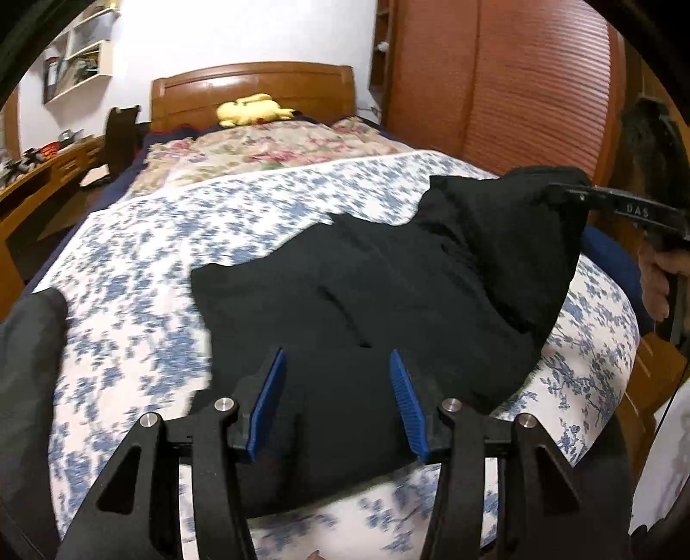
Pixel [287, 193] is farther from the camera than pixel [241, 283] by 11.4 in.
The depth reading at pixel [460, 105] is 36.2 in.
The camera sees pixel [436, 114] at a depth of 42.5 in.
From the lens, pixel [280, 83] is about 52.8 in away.
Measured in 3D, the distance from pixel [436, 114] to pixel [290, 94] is 38.0 in.
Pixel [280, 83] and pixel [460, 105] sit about 45.3 in from each other.
